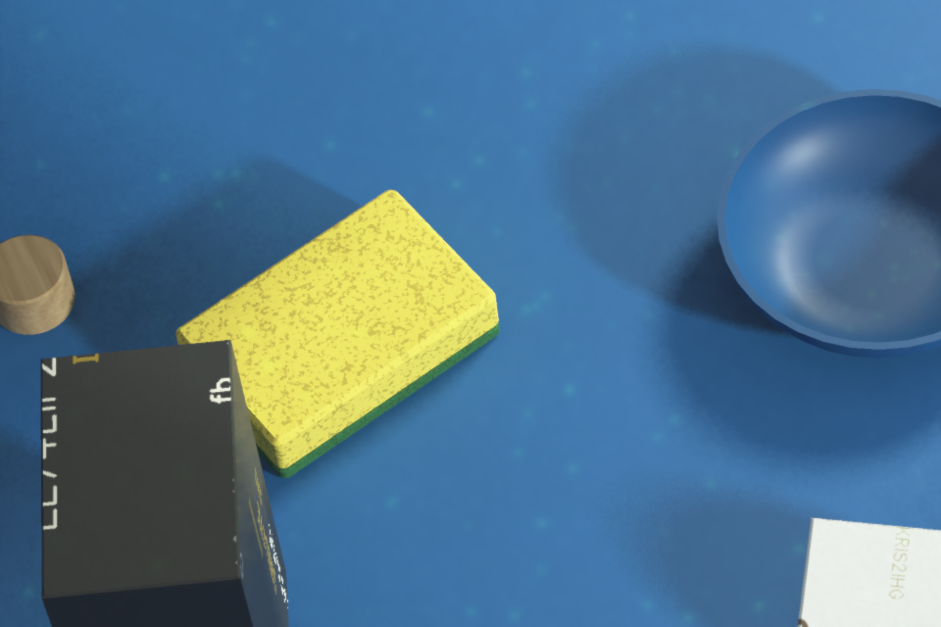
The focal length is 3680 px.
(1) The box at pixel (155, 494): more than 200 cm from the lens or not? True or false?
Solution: False
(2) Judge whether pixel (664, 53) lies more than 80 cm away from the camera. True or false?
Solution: True
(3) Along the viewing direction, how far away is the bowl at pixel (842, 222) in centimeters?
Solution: 140 cm
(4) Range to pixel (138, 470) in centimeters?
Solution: 118 cm
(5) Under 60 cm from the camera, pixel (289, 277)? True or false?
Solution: False
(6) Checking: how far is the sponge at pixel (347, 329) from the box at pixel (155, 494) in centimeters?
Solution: 20 cm
